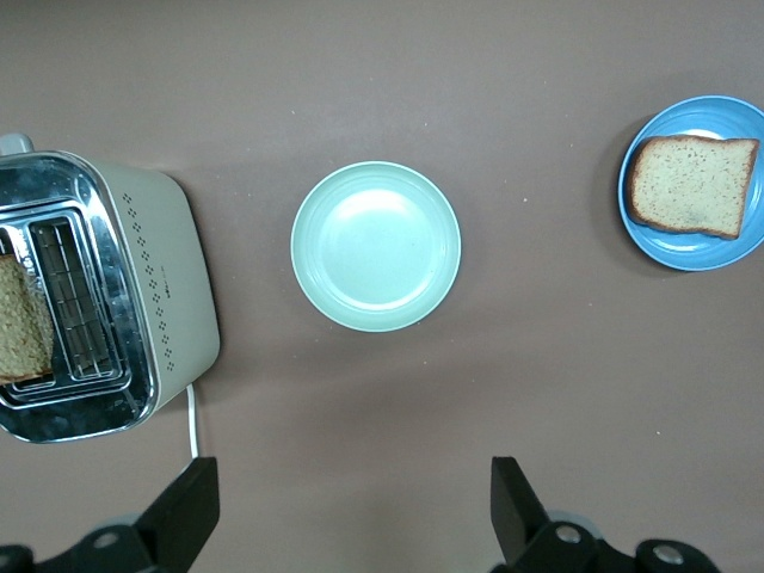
If the toaster were pushed farther away from the gripper in the camera view, which side of the gripper would it end up on, right or left?
Answer: Left
With sorted(objs, key=lambda o: o.x), would the toaster appear before or after a detection at the image's centre column?
Answer: Before
